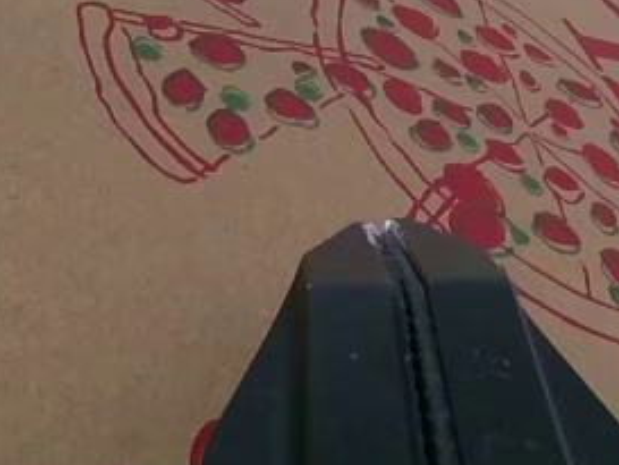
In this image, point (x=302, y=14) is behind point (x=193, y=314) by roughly 50 mm.
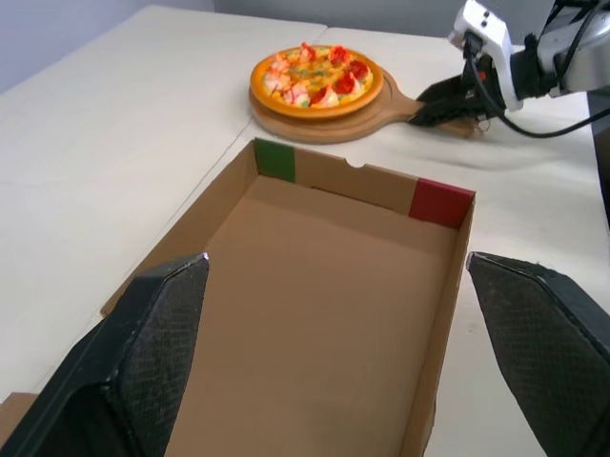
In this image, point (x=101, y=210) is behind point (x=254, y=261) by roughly 61 mm.
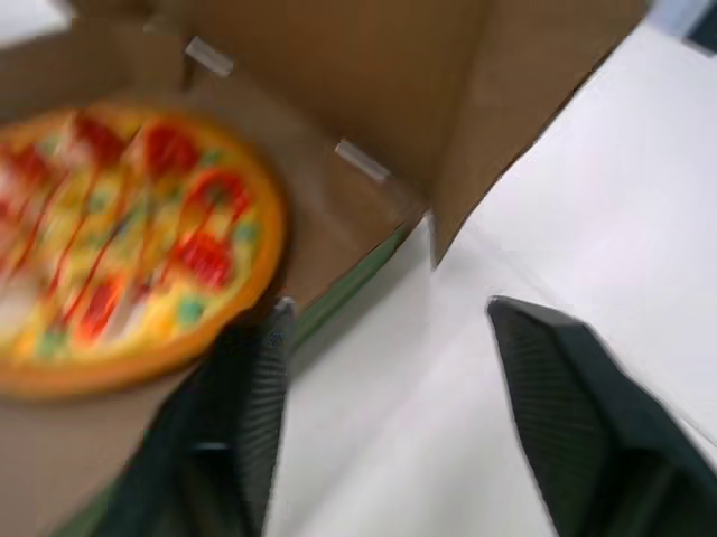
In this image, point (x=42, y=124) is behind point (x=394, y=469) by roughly 64 mm.
